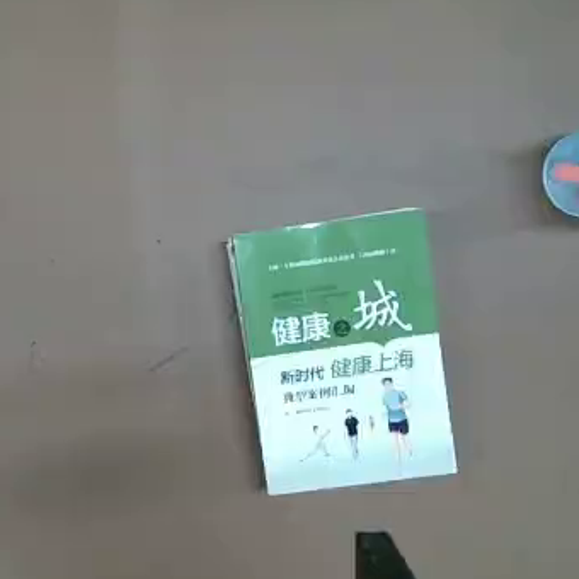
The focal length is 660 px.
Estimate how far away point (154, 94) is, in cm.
63.0
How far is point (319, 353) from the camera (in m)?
0.596
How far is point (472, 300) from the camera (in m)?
0.634
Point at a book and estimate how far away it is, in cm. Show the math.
Location: (334, 295)
Opposite edges: (325, 224), (358, 484)
Apparent span = √((358 − 325)² + (484 − 224)²) = 262 px
Real span ≈ 23.8 cm
Depth = focal length × real span ÷ apparent span = 660 × 23.8 ÷ 262 = 60.0 cm
